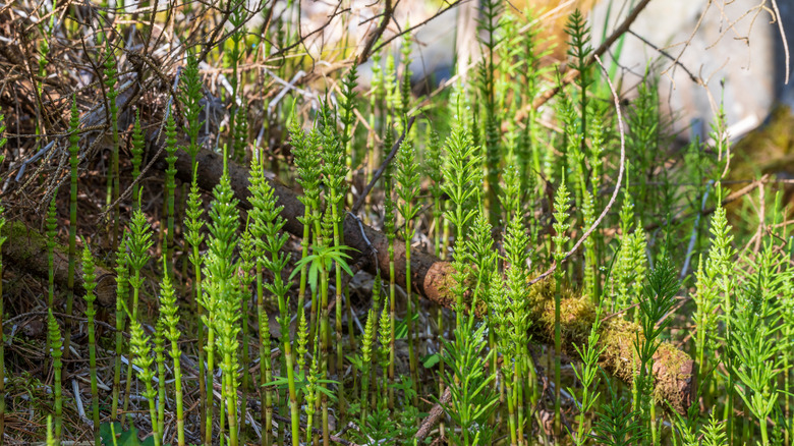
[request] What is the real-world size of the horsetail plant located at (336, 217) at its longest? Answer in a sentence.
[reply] In the real world, the longest dimension of the horsetail plant located at (336, 217) is about 11.4 inches.
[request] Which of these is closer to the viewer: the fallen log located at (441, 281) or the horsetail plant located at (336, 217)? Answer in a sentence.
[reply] The nearer to the camera, of the fallen log located at (441, 281) and the horsetail plant located at (336, 217), is the horsetail plant.
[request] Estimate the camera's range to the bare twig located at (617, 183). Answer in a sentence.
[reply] Along the camera's viewing axis, the bare twig located at (617, 183) is 36.4 inches out.
